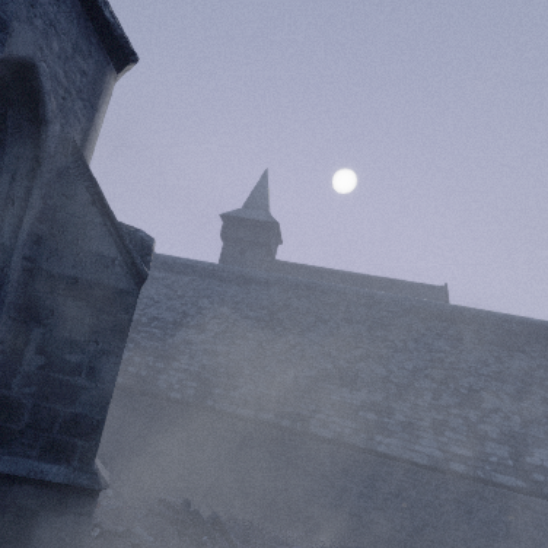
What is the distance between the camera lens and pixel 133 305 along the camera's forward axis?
553 centimetres

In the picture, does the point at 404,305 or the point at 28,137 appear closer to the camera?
the point at 28,137

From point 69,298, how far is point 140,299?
1453 centimetres

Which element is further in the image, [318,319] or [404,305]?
[404,305]

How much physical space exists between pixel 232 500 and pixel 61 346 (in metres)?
10.4

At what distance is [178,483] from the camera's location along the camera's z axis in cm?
1376

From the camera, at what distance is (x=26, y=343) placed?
16.5ft

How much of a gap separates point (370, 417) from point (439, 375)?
3532mm

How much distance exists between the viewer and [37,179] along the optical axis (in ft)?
16.3

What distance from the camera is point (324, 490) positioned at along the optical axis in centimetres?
1337

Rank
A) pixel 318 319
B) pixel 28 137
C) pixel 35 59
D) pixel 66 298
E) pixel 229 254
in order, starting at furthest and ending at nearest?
pixel 229 254
pixel 318 319
pixel 66 298
pixel 28 137
pixel 35 59

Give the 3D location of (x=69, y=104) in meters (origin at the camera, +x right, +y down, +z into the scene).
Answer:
(-2.35, -1.90, 5.32)

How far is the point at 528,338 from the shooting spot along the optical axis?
754 inches

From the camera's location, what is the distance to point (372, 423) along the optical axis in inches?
565

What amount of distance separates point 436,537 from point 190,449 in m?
7.45

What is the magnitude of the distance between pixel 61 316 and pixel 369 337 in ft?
47.7

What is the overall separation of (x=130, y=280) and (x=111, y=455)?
1101cm

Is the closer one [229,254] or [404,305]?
[404,305]

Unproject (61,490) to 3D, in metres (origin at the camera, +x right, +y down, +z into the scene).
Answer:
(-2.41, 2.47, 4.79)

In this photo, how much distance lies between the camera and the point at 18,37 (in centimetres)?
431

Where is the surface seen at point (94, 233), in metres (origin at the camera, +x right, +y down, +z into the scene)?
(-2.19, -0.46, 5.48)

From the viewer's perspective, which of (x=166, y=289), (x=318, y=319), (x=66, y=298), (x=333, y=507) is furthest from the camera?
(x=166, y=289)

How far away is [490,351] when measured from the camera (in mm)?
18129
